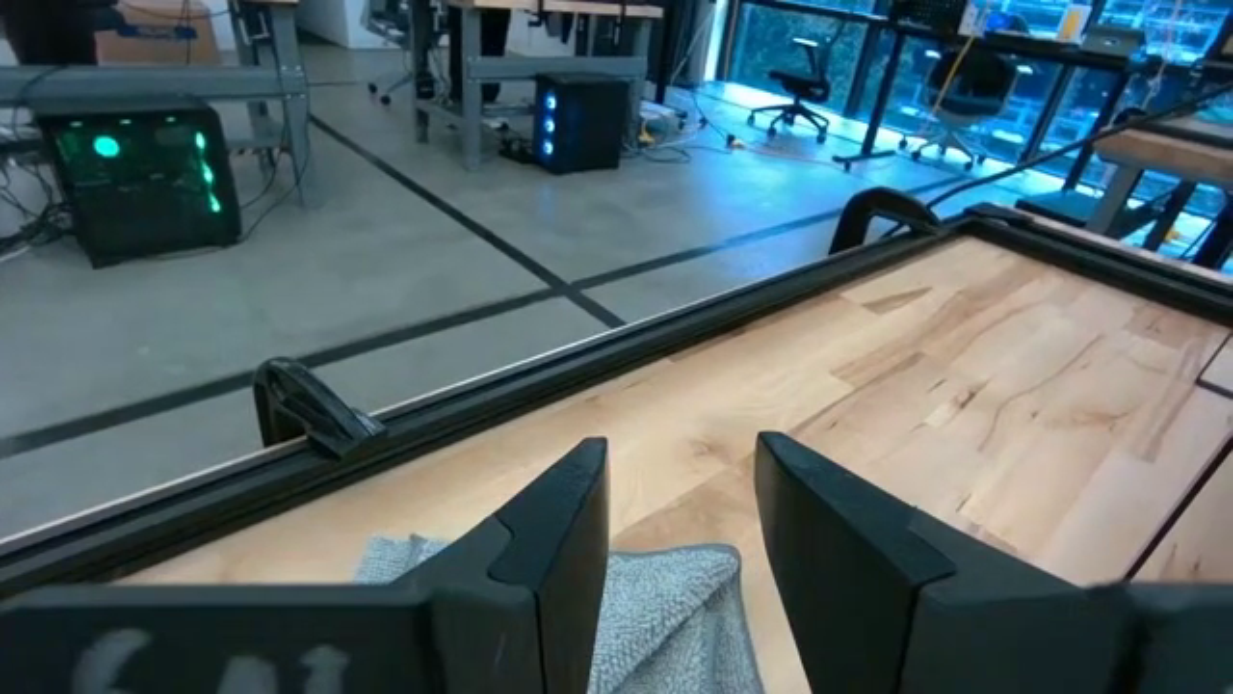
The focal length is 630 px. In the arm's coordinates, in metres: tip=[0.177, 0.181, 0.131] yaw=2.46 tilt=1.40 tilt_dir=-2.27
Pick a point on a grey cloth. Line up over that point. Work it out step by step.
Grey cloth: at (655, 588)
Where the gripper would land: below the image
Offset right in the image ≈ 0.019 m
Offset up in the image ≈ 0.076 m
Image right, in the arm's axes = (cos(yaw), sin(yaw)) = (cos(2.46), sin(2.46)) = (-0.777, 0.630)
Image up, in the arm's axes = (-sin(yaw), cos(yaw)) = (-0.630, -0.777)
Move = offset right × image right + offset up × image up = 0.019 × (-0.777, 0.630) + 0.076 × (-0.630, -0.777) = (-0.063, -0.047) m
Goal = tip + move = (0.177, 0.181) + (-0.063, -0.047) = (0.114, 0.134) m
Length of the move = √((-0.063)² + (-0.047)²) = 0.079 m
Lined up before moving (within 0.02 m)? 0.079 ≥ 0.02, so no
